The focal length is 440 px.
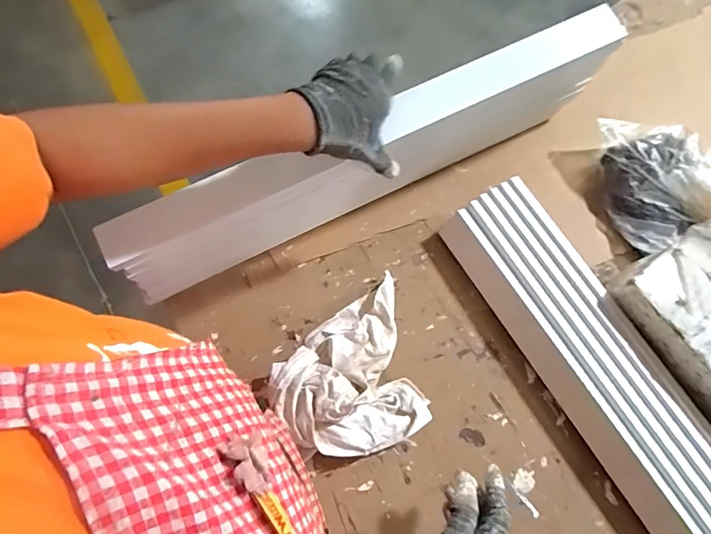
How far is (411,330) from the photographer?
1.940ft

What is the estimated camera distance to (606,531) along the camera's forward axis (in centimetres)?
50.8

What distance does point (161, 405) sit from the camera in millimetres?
222

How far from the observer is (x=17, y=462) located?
0.162 metres

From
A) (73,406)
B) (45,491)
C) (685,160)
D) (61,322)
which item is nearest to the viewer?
(45,491)

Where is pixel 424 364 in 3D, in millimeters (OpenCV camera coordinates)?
(92, 130, 574)

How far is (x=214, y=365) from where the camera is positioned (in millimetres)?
276

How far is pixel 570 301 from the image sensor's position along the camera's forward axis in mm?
567

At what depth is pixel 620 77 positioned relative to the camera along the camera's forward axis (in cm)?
73.0

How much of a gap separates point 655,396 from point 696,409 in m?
0.043

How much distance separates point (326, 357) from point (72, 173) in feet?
1.090

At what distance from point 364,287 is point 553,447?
319mm

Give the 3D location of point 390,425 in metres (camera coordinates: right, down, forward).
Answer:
(0.043, 0.191, 0.518)

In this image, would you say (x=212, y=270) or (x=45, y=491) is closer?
(x=45, y=491)

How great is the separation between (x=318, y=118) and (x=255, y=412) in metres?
0.255

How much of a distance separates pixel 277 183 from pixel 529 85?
1.076 feet

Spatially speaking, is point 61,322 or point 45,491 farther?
point 61,322

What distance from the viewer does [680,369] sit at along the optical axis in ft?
1.674

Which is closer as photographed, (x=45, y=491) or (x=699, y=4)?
(x=45, y=491)

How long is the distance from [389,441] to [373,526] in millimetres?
102

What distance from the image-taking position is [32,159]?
0.316 m

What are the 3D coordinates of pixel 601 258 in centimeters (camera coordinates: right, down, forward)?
(35.6, -1.1, 63.2)

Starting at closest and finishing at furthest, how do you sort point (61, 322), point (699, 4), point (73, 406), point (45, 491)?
point (45, 491) → point (73, 406) → point (61, 322) → point (699, 4)
